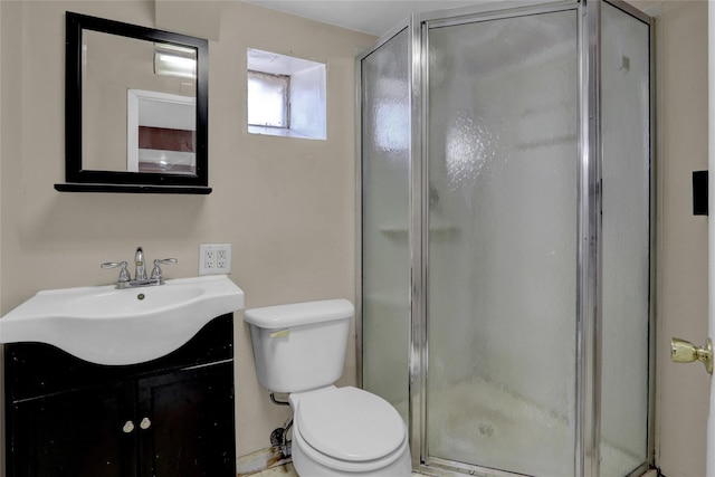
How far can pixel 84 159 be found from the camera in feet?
4.84

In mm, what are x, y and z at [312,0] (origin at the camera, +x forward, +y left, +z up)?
(1786, 197, 1039)

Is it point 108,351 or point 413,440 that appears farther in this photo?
point 413,440

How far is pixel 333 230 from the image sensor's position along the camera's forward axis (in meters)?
2.03

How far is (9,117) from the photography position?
1.32 meters

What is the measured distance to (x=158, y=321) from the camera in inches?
47.7

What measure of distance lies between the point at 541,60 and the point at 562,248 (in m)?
0.71

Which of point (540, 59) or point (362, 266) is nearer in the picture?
point (540, 59)

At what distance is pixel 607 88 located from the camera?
147cm

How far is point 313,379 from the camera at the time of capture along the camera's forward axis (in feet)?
5.75

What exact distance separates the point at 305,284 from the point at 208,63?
3.43ft

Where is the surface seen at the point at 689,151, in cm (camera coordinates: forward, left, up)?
(155, -126, 33)

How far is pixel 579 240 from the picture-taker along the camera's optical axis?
4.85 ft

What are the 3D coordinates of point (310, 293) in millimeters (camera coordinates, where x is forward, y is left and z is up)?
(1973, 229, -264)

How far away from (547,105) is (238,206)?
1.31 meters

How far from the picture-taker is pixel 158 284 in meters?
1.54

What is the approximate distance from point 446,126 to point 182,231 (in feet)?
3.84

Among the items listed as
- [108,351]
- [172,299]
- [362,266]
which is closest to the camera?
[108,351]

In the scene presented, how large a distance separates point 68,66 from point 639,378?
8.12ft

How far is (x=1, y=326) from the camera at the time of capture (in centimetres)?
105

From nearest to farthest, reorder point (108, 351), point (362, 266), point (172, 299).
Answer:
1. point (108, 351)
2. point (172, 299)
3. point (362, 266)

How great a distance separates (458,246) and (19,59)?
1.73 metres

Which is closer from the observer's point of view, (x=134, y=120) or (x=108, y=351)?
(x=108, y=351)
